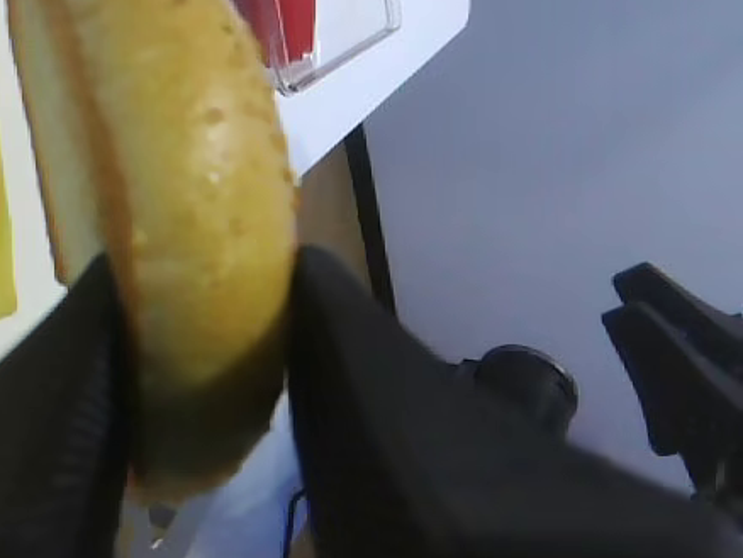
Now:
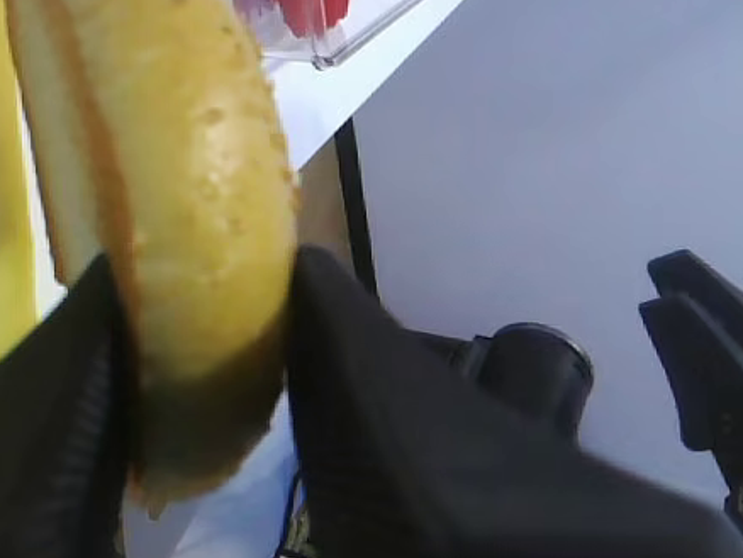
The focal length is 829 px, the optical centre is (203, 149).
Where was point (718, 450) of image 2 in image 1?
[685, 453]
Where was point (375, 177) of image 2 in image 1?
[393, 230]
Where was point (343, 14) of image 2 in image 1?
[308, 48]
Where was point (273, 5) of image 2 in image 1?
hidden
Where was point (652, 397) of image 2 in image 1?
hidden
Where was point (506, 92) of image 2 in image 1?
[518, 142]
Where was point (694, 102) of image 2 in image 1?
[706, 148]
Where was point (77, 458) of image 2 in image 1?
on the gripper
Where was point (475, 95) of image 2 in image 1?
[488, 147]
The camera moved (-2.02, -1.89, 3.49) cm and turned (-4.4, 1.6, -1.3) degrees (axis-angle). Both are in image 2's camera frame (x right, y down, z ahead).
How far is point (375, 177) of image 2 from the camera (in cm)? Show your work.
Same point in image 1: (393, 230)
Lens distortion: small
With the camera's turn undone = (393, 230) rotated by (4.4, -1.6, 1.3) degrees = (367, 170)
Disparity in x = 367 - 375 = -8 px, too small to triangulate
Depth by eye ≈ 252.8 cm
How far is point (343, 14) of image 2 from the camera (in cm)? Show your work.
Same point in image 1: (308, 48)
Lens distortion: small
With the camera's turn undone = (308, 48) rotated by (4.4, -1.6, 1.3) degrees = (289, -15)
Disparity in x = 289 - 343 = -54 px
Pixels from centre = 289 - 203 = 86 px
Depth = (focal length * move right - pixels from centre * move ahead) / disparity = (829 * (-2.02) - 86 * 3.49) / (-54) = (-1674.58 - 300.14) / (-54) = -1974.72 / (-54) = 36.6 cm
